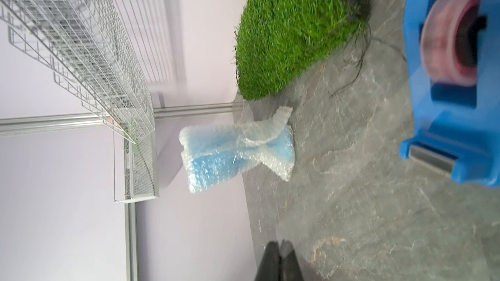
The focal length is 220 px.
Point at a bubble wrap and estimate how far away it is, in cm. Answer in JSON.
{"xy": [223, 150], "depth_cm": 33.1}
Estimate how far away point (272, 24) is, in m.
0.32
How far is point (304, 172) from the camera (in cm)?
36.0
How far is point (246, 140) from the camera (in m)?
0.35
